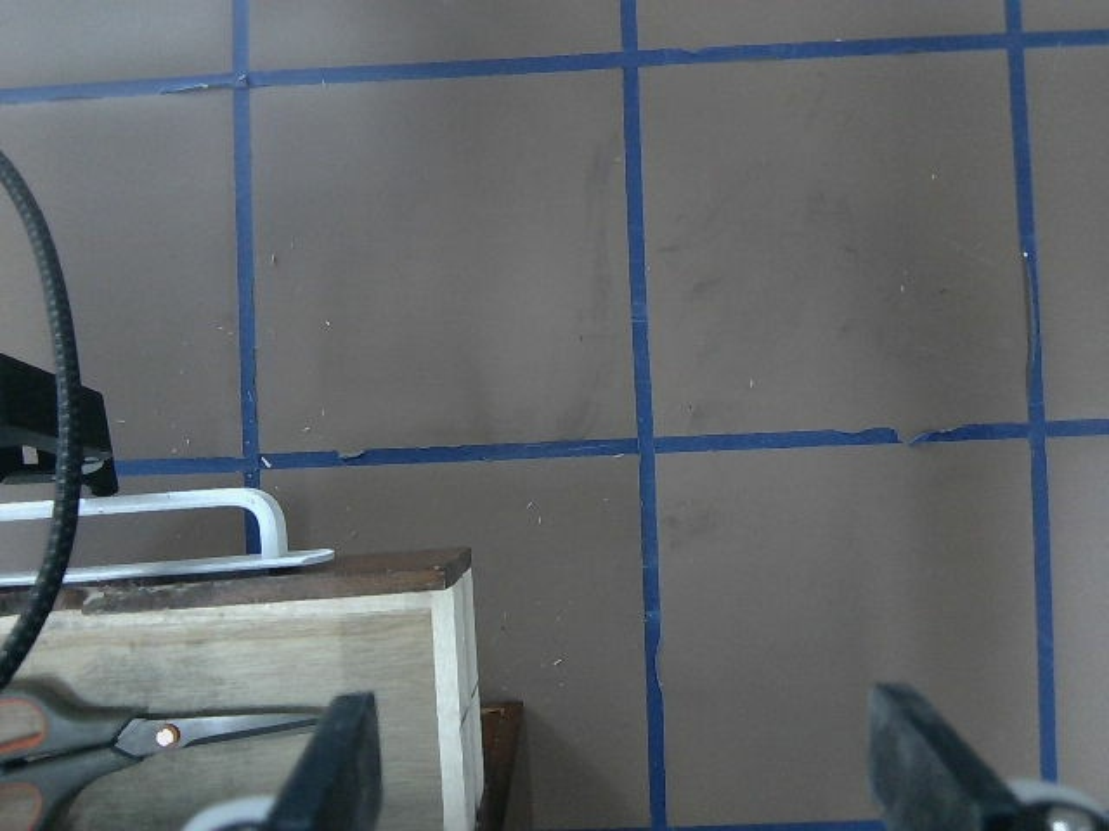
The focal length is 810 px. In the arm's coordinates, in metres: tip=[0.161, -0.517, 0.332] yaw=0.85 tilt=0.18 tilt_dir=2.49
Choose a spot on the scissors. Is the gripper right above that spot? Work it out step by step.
Scissors: pixel (59, 745)
Spot straight below the gripper: (591, 551)
Offset right in the picture ≈ -0.240 m
Offset up in the picture ≈ -0.070 m
Picture right, in the arm's axes = (cos(yaw), sin(yaw)) = (cos(0.85), sin(0.85)) = (0.660, 0.751)
Picture up, in the arm's axes = (-sin(yaw), cos(yaw)) = (-0.751, 0.660)
Move = offset right × picture right + offset up × picture up = -0.240 × (0.660, 0.751) + (-0.070) × (-0.751, 0.660) = (-0.106, -0.226) m
Target = tip + move = (0.161, -0.517) + (-0.106, -0.226) = (0.055, -0.743) m
Length of the move = √((-0.106)² + (-0.226)²) = 0.250 m
Lined up (within 0.02 m)? 0.250 ≥ 0.02, so no
